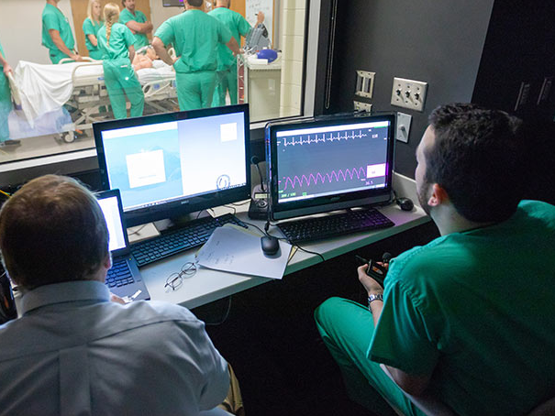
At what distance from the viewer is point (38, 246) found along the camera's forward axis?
0.63m

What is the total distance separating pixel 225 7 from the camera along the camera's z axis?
3.68 meters

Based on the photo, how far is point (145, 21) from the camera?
15.4 feet

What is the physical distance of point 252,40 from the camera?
4266 millimetres

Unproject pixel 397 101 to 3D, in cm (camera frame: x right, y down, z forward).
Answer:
(55, -49, 179)

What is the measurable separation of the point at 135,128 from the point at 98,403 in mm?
934

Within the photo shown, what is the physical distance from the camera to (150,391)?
588mm

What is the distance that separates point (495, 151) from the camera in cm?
91

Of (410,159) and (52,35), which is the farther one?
(52,35)

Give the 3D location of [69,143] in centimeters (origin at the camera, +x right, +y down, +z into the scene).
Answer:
(-176, -55, 318)

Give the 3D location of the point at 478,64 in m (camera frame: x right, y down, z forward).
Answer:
(0.74, -0.53, 1.46)

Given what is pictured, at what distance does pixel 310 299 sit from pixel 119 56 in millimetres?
3063

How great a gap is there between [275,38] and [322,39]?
9.39 ft

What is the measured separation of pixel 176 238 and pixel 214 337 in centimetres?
71

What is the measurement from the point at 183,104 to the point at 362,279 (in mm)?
2826

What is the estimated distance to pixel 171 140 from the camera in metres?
1.36

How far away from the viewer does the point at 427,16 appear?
1.57 metres

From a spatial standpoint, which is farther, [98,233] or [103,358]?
[98,233]

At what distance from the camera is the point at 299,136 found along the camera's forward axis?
149cm

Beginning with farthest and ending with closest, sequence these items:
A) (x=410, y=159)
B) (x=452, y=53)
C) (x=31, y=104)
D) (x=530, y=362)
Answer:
(x=31, y=104) → (x=410, y=159) → (x=452, y=53) → (x=530, y=362)

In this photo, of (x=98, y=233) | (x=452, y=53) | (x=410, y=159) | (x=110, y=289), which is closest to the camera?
(x=98, y=233)

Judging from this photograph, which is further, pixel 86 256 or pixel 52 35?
pixel 52 35

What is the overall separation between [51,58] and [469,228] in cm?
461
